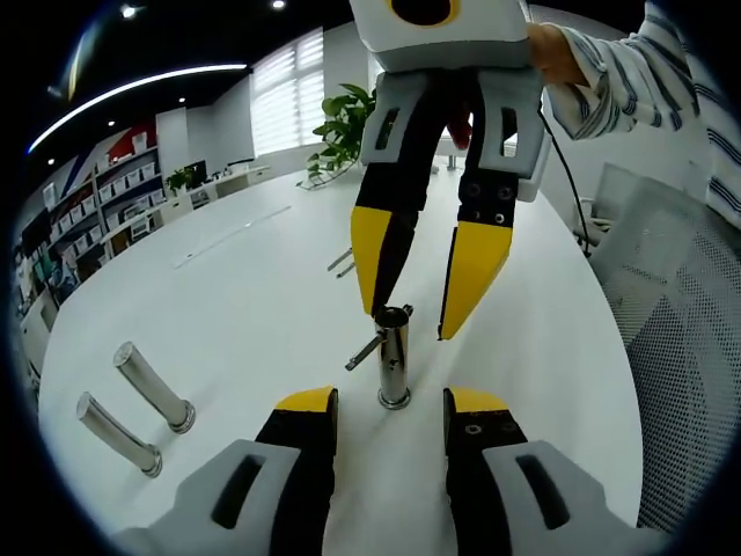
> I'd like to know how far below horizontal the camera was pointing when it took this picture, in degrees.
Roughly 32 deg.
